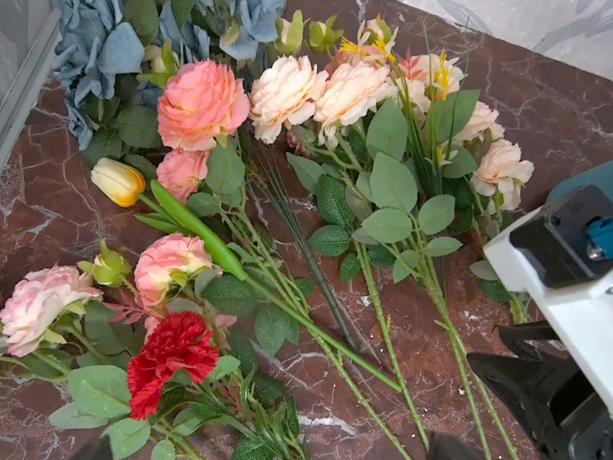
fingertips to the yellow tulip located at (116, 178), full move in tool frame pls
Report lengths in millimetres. left 131, then up 6, then forward 235
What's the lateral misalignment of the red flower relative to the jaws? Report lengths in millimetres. left 61
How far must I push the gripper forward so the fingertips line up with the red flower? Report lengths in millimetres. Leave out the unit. 126
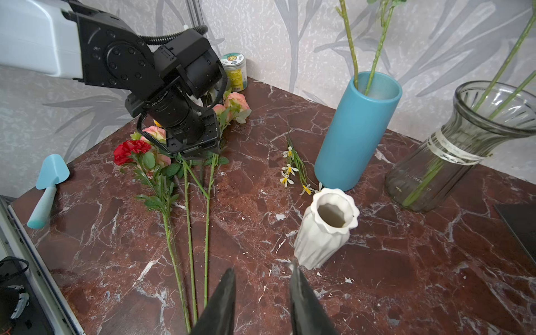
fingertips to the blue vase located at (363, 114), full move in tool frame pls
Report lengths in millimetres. right 145, then up 32, then forward 215
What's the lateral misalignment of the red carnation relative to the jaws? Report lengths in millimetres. left 272
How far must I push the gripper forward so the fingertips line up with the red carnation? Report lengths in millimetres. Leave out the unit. 317
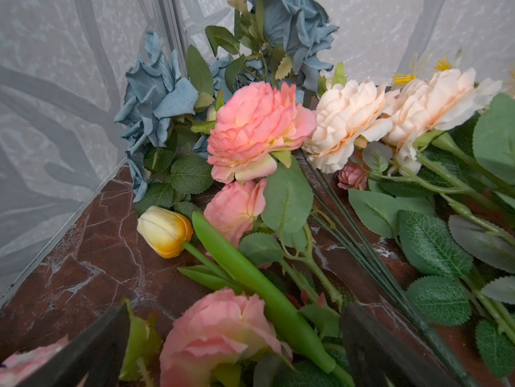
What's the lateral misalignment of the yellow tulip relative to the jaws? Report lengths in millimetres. left 52
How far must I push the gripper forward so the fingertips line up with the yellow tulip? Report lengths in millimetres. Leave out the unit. 70
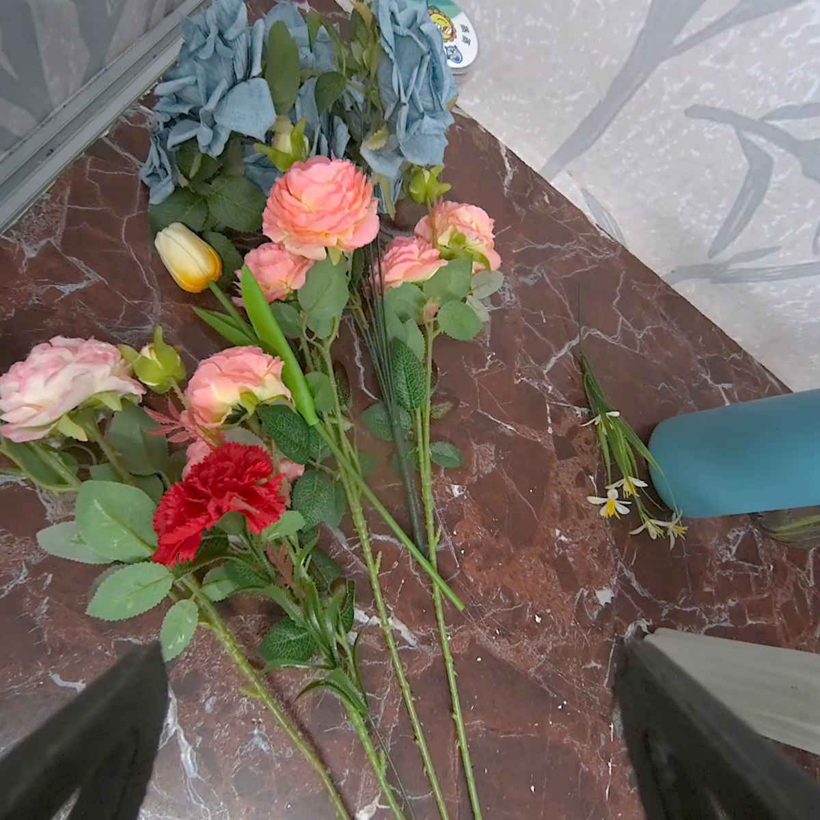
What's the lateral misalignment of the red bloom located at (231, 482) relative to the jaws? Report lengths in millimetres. left 81
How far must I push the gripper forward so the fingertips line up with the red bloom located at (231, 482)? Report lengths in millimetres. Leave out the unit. 130
